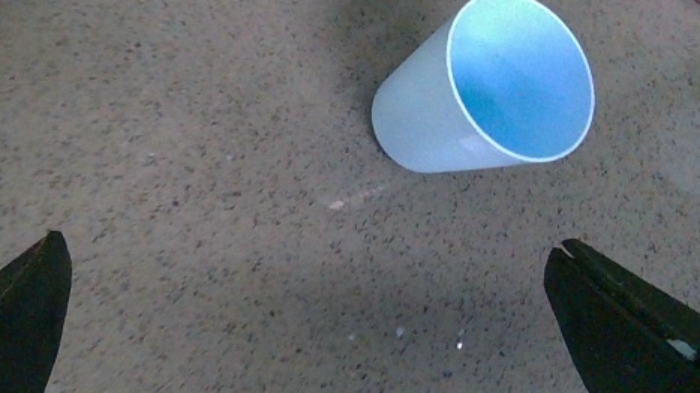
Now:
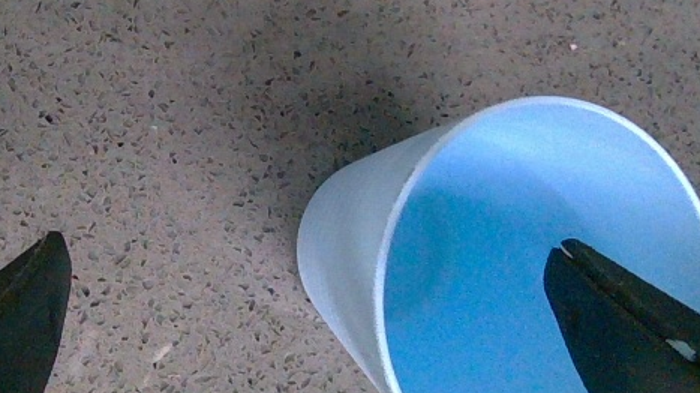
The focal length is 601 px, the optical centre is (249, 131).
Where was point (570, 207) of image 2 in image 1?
[523, 70]
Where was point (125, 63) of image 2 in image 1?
[271, 10]
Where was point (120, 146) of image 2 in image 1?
[271, 54]
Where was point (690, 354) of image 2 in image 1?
on the gripper
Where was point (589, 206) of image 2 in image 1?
[533, 64]
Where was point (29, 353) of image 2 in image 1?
on the gripper
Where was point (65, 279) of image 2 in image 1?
on the gripper
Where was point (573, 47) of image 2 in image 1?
hidden
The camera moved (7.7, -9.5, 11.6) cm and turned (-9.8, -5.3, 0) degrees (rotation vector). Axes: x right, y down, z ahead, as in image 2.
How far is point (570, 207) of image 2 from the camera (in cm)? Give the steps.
In image 1: (523, 70)
Lens distortion: small
Corrected for the turn = (523, 70) rotated by (9.8, 5.3, 0) degrees = (604, -43)
Disparity in y = -43 − 207 = -250 px
Pixels from centre = -43 − 131 = -174 px
Depth = (focal length × move down − pixels from centre × move ahead) ÷ disparity = (601 × (-9.5) − (-174) × 11.6) ÷ (-250) = (-5709.5 − (-2018.4)) ÷ (-250) = -3691.1 ÷ (-250) = 14.8 cm
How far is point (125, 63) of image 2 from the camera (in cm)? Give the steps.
In image 1: (271, 10)
Lens distortion: small
Corrected for the turn = (271, 10) rotated by (9.8, 5.3, 0) degrees = (330, -103)
Disparity in x = 330 − 125 = 205 px
Pixels from centre = 330 − 249 = 81 px
Depth = (focal length × move right − pixels from centre × move ahead) ÷ disparity = (601 × 7.7 − 81 × 11.6) ÷ 205 = (4627.7 − 939.6) ÷ 205 = 3688.1 ÷ 205 = 18.0 cm
